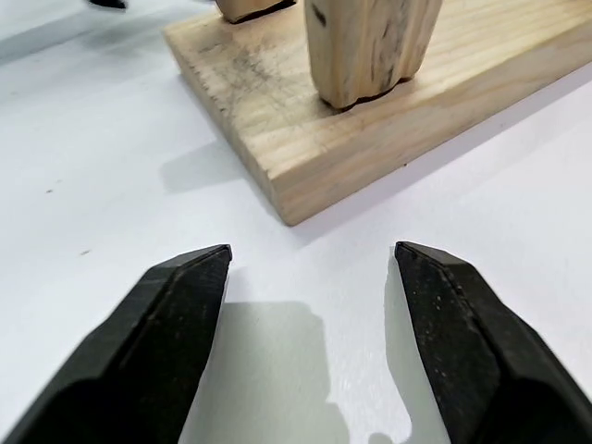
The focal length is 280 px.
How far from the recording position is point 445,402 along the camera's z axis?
0.07m

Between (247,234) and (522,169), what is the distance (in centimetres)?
12.4

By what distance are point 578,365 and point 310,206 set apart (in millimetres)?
101

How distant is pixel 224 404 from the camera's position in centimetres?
8.4

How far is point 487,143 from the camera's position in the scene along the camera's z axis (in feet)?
0.44

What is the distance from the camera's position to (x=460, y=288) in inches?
2.54

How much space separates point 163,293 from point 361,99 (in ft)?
0.32

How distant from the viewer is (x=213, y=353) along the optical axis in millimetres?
93

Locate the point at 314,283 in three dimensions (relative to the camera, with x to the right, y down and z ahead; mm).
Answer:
(3, 17, 103)

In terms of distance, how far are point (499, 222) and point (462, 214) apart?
14 mm

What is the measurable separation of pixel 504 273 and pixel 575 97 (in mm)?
121

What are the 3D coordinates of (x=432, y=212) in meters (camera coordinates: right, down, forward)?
(0.052, -0.010, 0.117)

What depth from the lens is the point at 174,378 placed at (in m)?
0.07

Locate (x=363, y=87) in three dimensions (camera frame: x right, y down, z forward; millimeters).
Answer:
(21, -54, 102)

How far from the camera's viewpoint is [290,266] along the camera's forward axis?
0.11 m

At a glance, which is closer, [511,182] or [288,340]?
[288,340]

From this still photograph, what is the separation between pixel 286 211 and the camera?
110 mm

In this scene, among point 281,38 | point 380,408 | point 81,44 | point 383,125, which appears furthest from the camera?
point 81,44

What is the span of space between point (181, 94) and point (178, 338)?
15.8cm

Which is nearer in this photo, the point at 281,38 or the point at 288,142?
the point at 288,142

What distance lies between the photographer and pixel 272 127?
0.11 m

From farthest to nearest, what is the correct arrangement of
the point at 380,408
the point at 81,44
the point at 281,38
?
1. the point at 81,44
2. the point at 281,38
3. the point at 380,408

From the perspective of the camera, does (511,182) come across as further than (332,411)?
Yes
